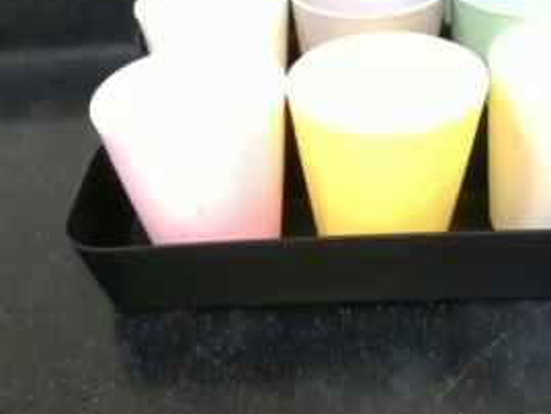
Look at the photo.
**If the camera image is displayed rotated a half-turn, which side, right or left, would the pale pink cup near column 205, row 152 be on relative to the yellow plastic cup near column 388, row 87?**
right

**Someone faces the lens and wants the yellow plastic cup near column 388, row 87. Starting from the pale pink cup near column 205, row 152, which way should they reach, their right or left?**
left

